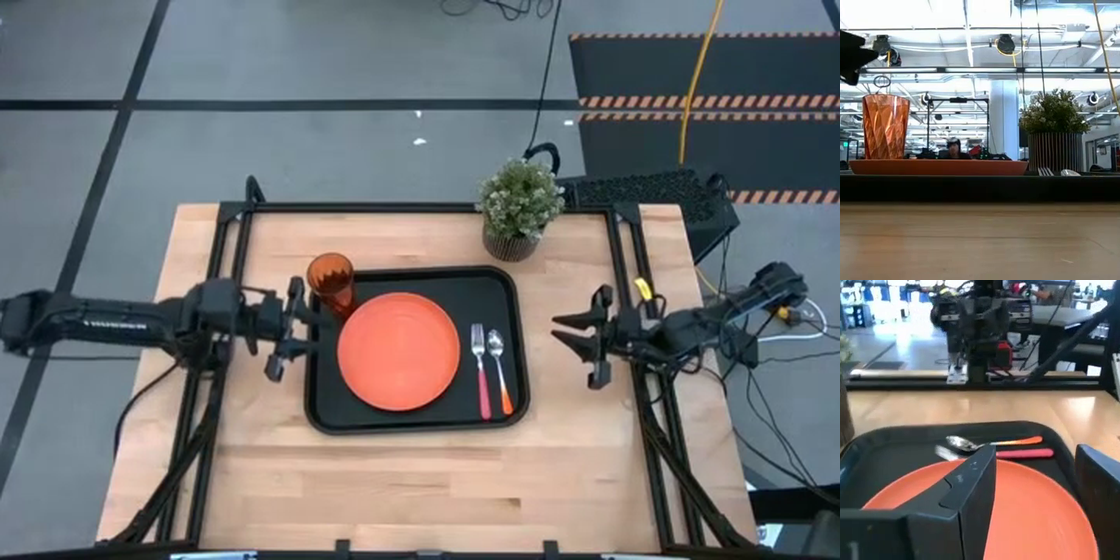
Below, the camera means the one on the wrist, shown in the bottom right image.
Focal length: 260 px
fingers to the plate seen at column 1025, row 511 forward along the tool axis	0.170 m
